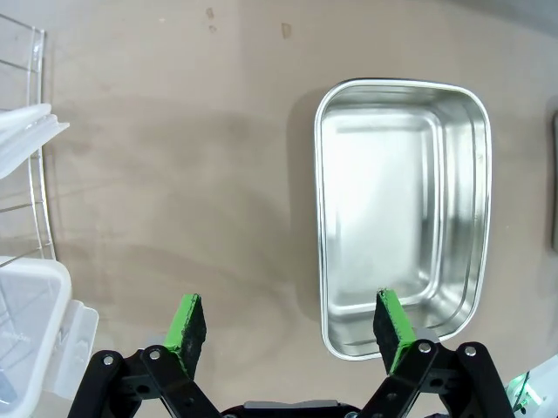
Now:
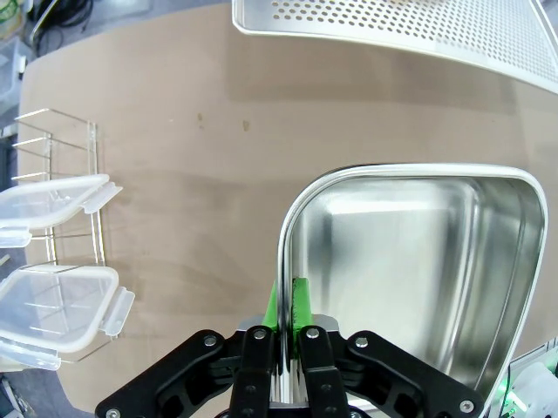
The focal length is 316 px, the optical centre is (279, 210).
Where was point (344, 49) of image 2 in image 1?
out of view
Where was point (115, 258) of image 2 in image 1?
[68, 240]
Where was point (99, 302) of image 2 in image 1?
[42, 329]
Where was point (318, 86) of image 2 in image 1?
out of view
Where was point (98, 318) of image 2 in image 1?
[41, 366]
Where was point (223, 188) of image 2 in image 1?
[245, 128]
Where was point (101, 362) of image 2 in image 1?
hidden
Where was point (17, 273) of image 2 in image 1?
out of view
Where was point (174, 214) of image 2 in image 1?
[160, 170]
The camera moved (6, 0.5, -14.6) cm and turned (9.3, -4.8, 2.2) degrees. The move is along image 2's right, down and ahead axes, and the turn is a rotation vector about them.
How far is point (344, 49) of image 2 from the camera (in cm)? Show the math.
Match in image 1: out of view, so can't triangulate
Estimated depth ≈ 36.8 cm
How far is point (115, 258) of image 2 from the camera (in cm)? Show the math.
Match in image 1: (68, 240)
Lens distortion: too large to triangulate
Estimated depth ≈ 37.5 cm
